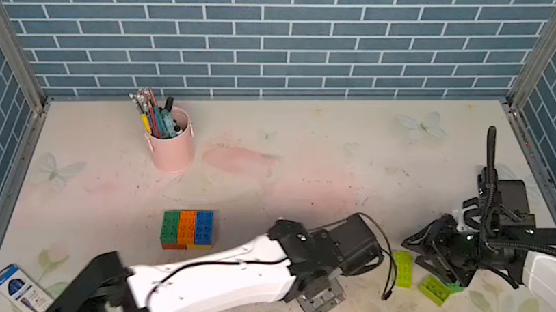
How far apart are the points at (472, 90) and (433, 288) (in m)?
0.577
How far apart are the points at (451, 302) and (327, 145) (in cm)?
41.8
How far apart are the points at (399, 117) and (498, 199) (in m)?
0.529
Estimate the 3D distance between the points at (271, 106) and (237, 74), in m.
0.113
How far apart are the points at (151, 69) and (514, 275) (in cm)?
88.3
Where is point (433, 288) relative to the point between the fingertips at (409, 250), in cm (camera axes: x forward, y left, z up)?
3.1, -5.3, -7.5
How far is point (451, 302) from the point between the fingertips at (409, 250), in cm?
13.4
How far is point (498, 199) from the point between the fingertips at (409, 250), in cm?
21.6
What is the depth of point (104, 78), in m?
1.221
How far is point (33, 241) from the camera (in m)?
0.992
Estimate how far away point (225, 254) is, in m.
0.536
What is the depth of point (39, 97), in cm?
124.6
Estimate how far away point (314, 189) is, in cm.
107.5
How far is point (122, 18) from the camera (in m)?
1.092
